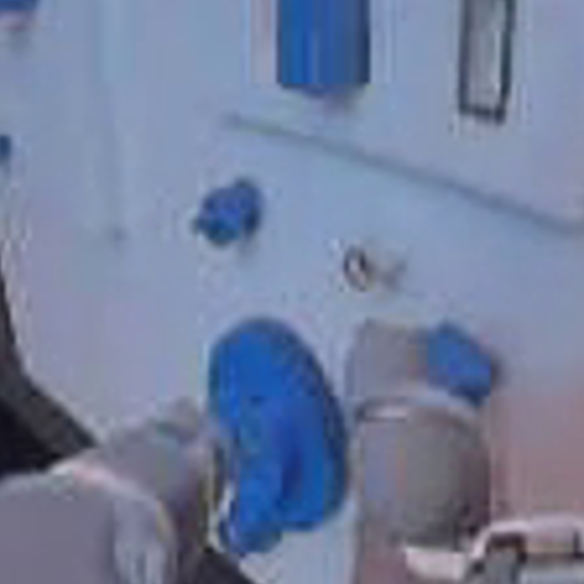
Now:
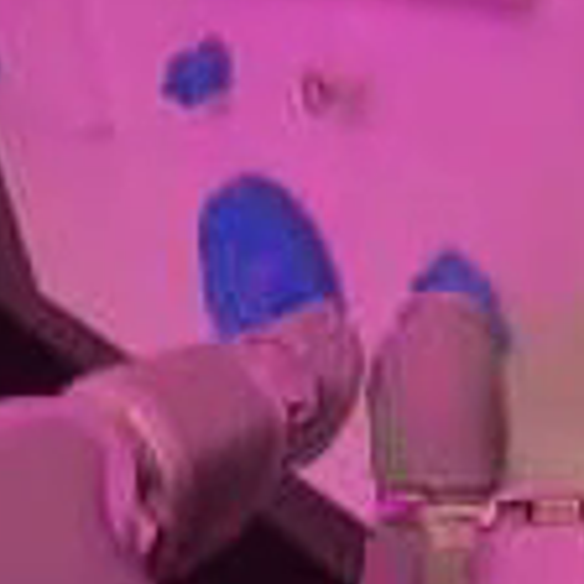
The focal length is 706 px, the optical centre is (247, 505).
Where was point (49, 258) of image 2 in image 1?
[38, 343]
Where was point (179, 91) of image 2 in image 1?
[210, 228]
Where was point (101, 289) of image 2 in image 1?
[93, 387]
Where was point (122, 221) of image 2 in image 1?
[124, 330]
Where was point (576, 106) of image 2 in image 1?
out of view
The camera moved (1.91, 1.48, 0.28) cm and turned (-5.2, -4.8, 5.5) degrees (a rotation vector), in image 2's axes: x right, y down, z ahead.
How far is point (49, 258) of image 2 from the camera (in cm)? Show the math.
In image 1: (38, 343)
Lens distortion: too large to triangulate
Depth by eye ≈ 37.4 cm
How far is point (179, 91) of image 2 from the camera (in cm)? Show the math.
In image 1: (210, 228)
Lens distortion: too large to triangulate
Depth by eye ≈ 19.2 cm
